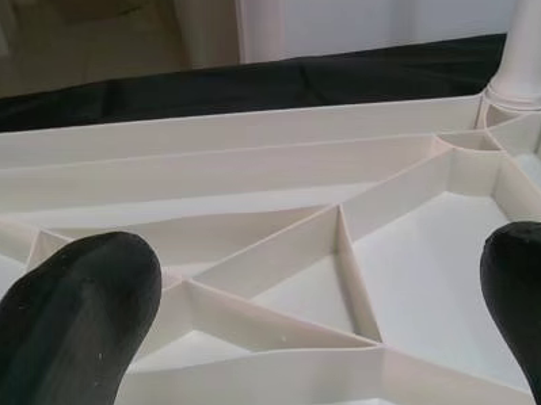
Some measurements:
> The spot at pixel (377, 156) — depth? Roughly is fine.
34 cm
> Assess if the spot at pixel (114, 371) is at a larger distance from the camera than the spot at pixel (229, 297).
No
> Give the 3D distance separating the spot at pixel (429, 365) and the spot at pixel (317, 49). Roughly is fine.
46 cm
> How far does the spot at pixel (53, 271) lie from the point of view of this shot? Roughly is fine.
8 cm
